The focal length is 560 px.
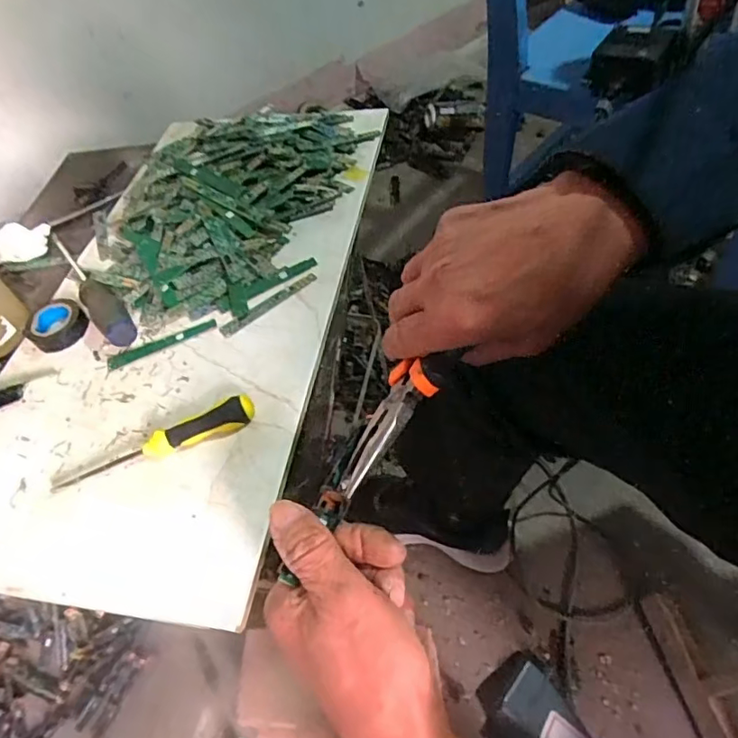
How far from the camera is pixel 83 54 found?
1.06 m

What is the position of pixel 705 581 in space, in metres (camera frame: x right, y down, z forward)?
(0.407, 0.257, 0.678)

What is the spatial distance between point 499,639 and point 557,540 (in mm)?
150

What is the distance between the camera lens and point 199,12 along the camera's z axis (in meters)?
1.17

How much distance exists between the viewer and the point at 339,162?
0.59 meters

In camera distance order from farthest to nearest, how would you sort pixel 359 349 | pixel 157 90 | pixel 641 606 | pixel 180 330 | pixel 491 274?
pixel 157 90, pixel 359 349, pixel 641 606, pixel 180 330, pixel 491 274

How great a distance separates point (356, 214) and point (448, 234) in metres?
0.28

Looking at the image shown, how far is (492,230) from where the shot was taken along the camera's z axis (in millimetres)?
278

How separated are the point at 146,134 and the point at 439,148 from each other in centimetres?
62.2

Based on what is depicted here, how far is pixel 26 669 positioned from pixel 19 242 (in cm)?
56.5

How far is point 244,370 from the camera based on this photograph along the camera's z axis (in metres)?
0.46

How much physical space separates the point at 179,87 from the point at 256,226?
2.932 feet

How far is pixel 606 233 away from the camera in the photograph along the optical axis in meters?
0.25

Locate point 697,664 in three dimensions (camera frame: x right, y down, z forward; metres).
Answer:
(0.369, 0.331, 0.628)

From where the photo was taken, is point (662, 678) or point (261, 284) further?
point (662, 678)

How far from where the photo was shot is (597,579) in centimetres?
71.5

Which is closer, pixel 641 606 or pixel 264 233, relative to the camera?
pixel 264 233

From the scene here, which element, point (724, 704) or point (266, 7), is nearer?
point (724, 704)

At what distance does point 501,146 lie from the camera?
3.416ft

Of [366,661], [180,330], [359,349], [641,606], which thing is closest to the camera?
[366,661]

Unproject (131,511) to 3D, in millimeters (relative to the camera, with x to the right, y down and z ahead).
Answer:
(-169, 101, 397)

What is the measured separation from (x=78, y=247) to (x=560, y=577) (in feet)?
2.29

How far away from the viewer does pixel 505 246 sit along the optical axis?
0.27 metres
